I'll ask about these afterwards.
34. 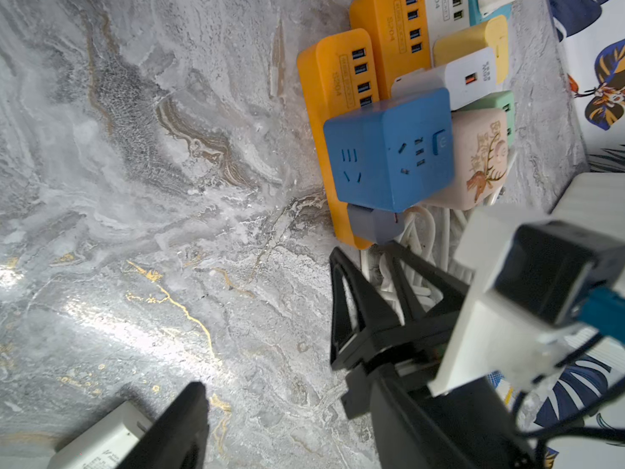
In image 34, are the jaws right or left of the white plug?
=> Left
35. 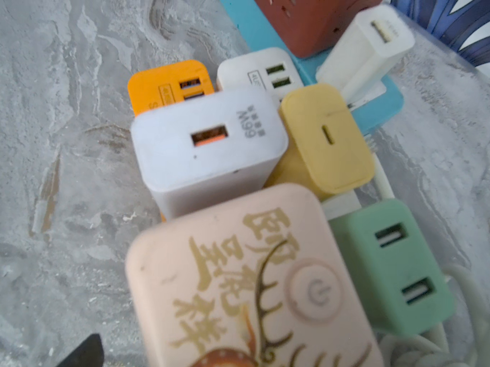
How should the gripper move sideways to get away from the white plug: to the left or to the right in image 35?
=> Left
